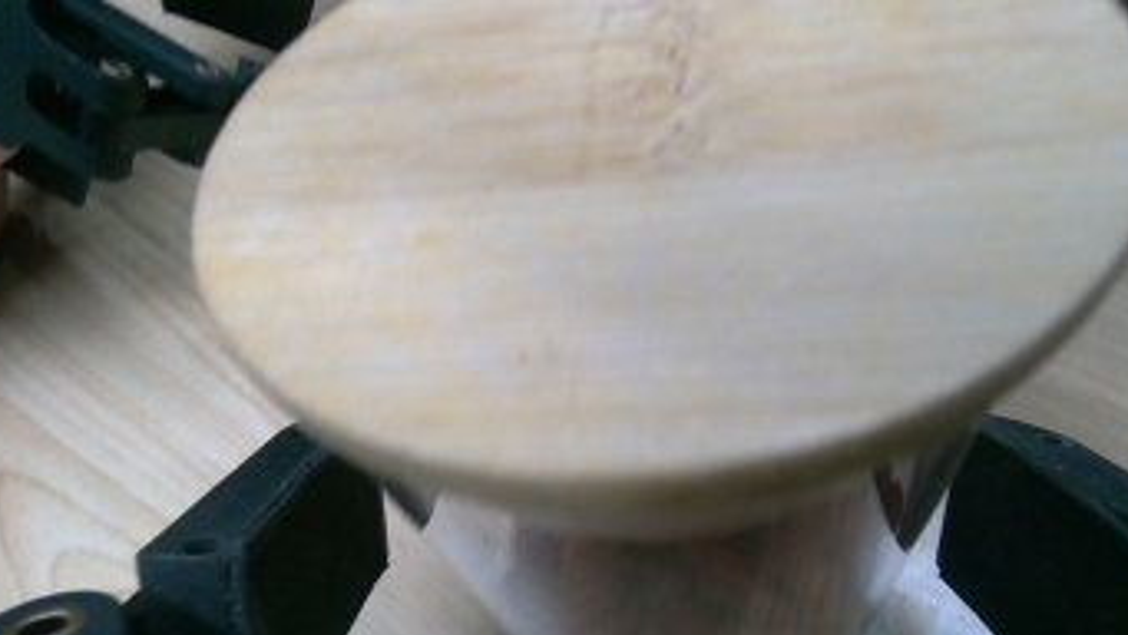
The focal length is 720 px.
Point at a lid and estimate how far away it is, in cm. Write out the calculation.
Location: (676, 249)
Edge pixels: (196, 267), (1119, 267)
Apparent size = 1119 − 196 = 923 px
Actual size ≈ 5.4 cm
Distance from the camera = focal length × actual size ÷ apparent size = 720 × 5.4 ÷ 923 = 4.2 cm
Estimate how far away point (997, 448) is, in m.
0.08
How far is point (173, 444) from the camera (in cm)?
15.2
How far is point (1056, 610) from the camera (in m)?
0.07
